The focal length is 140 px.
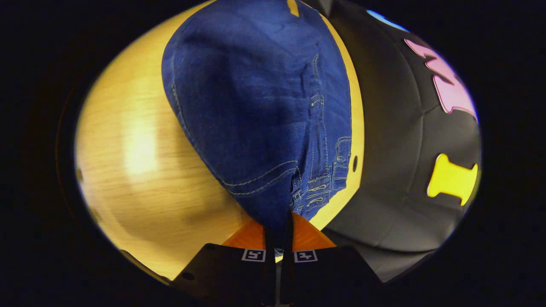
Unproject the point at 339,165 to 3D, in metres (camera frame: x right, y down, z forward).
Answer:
(0.119, 0.018, 0.229)

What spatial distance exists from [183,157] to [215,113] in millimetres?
39

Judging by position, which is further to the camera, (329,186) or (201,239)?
(329,186)

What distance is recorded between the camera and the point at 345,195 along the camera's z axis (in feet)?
1.163

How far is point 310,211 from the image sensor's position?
6.93 inches

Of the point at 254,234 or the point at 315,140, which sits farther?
the point at 315,140

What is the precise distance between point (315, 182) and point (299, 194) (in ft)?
0.121

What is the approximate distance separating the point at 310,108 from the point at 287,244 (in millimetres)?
146

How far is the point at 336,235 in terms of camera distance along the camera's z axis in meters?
0.451

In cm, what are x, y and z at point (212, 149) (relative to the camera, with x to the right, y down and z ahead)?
(-3.9, -0.5, 8.1)

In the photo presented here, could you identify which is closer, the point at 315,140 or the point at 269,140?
the point at 269,140

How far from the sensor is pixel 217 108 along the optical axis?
7.7 cm

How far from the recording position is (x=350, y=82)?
1.026 ft

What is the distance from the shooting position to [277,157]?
4.35 inches

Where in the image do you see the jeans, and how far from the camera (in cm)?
(256,107), 9.5 cm

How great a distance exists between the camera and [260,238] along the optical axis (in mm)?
81

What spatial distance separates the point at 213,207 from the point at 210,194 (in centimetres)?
1.3

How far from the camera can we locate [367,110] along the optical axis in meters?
0.399

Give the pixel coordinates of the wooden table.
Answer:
[145,170]
